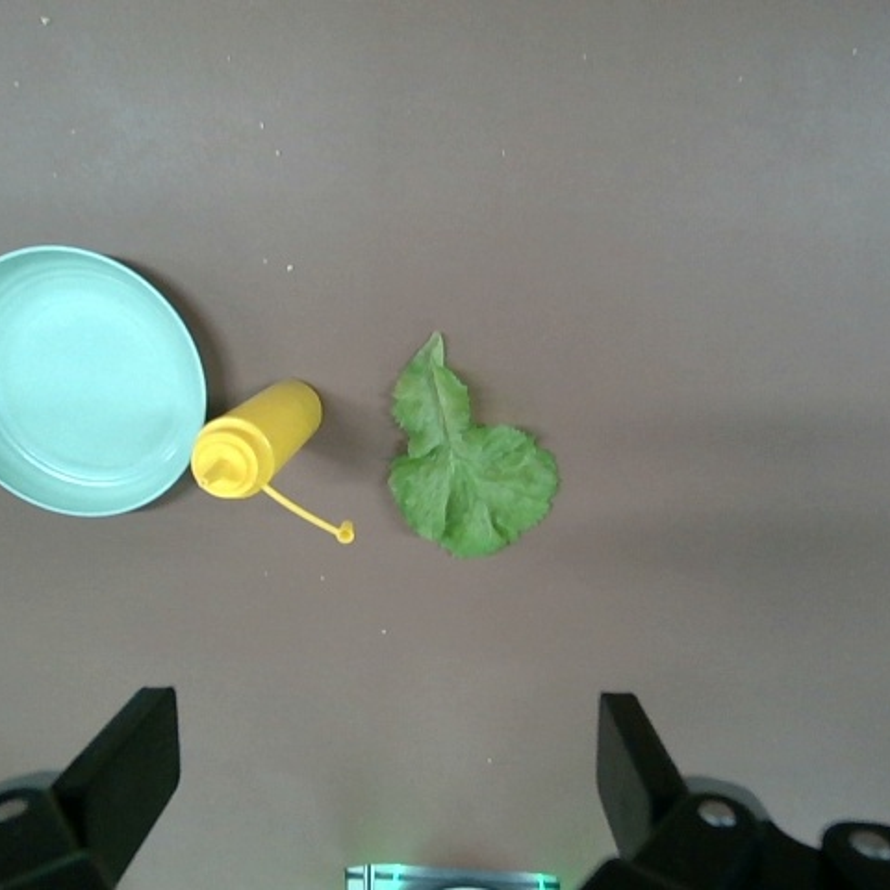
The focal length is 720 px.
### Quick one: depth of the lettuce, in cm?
~53.3 centimetres

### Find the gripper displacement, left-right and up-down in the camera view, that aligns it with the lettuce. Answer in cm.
3.2 centimetres to the right, then 0.3 centimetres up

